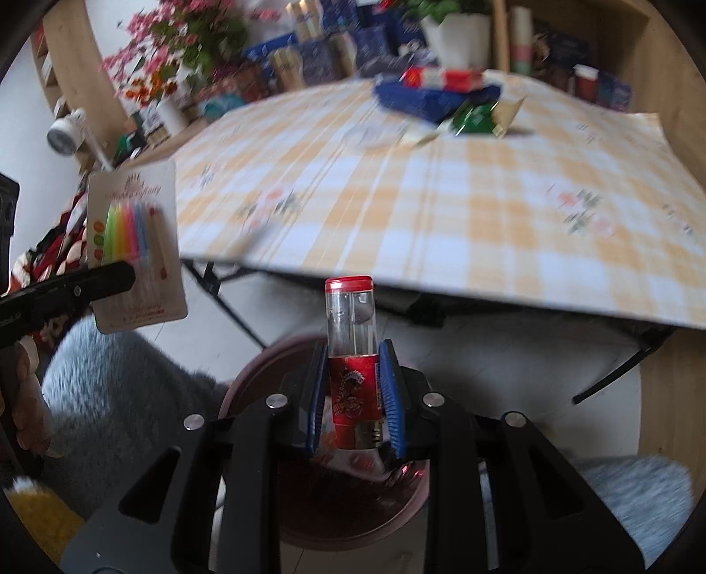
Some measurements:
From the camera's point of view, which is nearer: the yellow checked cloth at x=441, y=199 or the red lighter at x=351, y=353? the red lighter
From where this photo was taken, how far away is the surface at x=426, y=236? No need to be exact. about 173 mm
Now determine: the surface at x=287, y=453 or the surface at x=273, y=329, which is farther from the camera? the surface at x=273, y=329
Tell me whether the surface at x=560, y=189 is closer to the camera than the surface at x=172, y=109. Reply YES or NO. YES
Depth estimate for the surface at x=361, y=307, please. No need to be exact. about 123 mm
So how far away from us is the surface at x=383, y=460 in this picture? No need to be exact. about 338 mm
